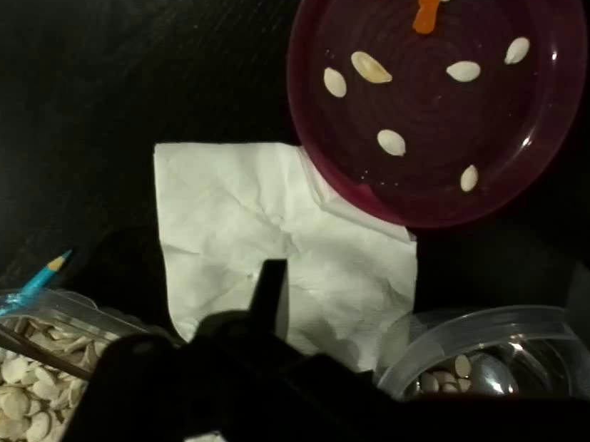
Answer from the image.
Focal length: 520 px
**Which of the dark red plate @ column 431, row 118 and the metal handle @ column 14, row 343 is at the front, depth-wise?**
metal handle

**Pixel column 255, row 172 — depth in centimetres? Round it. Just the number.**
33

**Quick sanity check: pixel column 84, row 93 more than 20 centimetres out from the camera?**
Yes.

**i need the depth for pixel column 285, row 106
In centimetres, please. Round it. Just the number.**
32

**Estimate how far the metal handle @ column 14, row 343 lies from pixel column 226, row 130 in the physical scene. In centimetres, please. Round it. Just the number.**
16

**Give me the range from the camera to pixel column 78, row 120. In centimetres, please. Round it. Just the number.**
31

